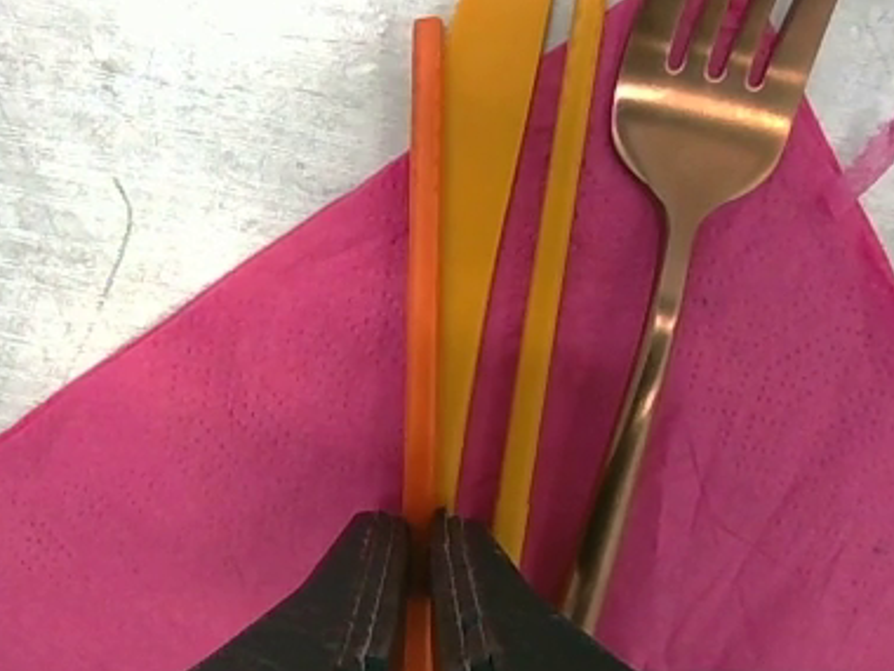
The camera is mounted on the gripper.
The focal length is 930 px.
Is a rightward sweep from the image centre the one that risks meeting the napkin at pixel (x=826, y=528)? yes
Swiping the fork at pixel (x=699, y=125) toward the gripper: left or right, from the camera's view? left
The fork at pixel (x=699, y=125) sits toward which compass direction, east or west, if this photo was taken with the camera level and looking south? west
